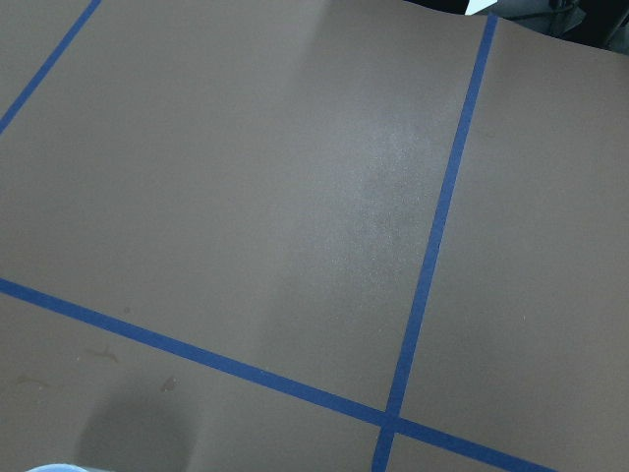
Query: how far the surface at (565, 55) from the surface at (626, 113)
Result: ~8.2 centimeters.
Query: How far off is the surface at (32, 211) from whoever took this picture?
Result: ~37.6 centimeters.
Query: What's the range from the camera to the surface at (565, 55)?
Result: ~44.7 centimeters.
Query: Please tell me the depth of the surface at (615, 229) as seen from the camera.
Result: ~37.2 centimeters.
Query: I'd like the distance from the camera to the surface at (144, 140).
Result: ~40.5 centimeters.
